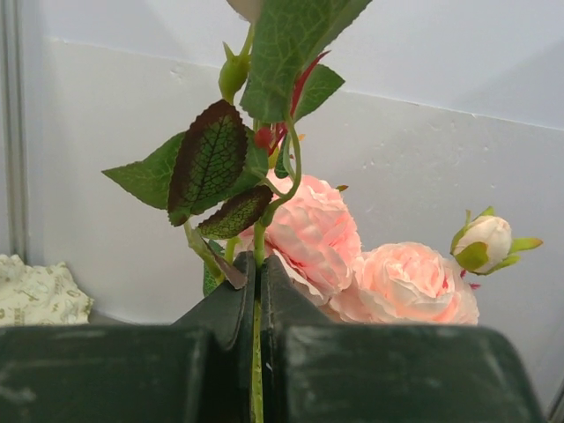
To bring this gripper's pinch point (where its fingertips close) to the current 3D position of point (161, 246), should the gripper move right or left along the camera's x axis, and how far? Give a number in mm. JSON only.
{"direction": "left", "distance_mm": 252}

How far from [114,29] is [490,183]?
742 millimetres

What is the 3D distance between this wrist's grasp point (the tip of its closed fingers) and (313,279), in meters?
0.035

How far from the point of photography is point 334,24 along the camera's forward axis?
97mm

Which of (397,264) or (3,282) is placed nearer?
(397,264)

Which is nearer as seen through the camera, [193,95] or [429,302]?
[429,302]

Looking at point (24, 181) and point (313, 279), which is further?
point (24, 181)

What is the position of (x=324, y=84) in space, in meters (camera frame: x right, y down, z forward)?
(0.013, -0.040, 0.120)

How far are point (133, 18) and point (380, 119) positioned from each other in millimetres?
496

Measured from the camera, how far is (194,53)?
0.701 metres

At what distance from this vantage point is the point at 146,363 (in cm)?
3.1

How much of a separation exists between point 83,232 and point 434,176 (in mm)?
748

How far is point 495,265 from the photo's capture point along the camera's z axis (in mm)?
189

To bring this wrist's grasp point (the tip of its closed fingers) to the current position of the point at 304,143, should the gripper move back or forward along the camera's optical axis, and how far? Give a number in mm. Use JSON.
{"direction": "forward", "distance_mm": 556}

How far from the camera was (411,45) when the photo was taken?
0.632m

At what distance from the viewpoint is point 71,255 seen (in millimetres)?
869

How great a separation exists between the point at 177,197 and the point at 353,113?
622 millimetres

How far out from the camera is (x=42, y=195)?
845 millimetres

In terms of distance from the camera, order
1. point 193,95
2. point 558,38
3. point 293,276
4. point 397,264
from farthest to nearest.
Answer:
point 193,95, point 558,38, point 397,264, point 293,276

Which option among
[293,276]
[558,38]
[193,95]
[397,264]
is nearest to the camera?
[293,276]

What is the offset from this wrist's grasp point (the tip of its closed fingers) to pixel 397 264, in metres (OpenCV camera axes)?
(0.069, 0.008, 0.051)

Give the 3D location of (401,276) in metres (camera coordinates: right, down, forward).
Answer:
(0.059, 0.032, 0.191)

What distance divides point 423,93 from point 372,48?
0.114 m

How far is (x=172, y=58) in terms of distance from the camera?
711mm

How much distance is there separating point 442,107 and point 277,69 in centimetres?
62.6

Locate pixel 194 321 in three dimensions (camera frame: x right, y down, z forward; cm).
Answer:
(-1.9, 2.4, 8.1)

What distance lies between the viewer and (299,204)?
173 mm
